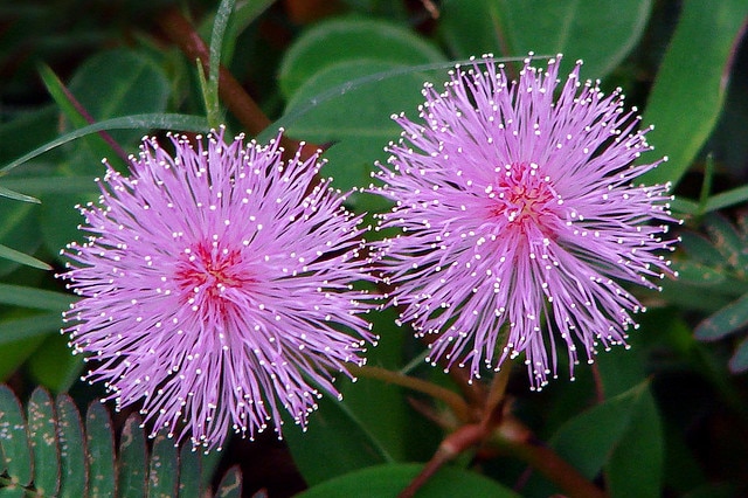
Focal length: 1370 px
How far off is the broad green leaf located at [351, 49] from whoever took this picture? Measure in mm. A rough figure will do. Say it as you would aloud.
ninety-six millimetres

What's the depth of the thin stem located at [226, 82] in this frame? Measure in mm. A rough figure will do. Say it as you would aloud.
eighty-eight millimetres

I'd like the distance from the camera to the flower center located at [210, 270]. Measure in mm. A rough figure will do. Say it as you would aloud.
seventy-seven millimetres

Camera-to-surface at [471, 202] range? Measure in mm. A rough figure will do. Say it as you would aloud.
seventy-seven millimetres

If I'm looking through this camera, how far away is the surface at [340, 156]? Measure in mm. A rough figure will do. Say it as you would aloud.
eighty-seven millimetres

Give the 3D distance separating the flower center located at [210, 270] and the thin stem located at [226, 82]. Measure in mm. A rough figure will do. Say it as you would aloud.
sixteen millimetres

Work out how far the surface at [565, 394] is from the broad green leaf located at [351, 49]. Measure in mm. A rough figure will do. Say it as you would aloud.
twenty-eight millimetres

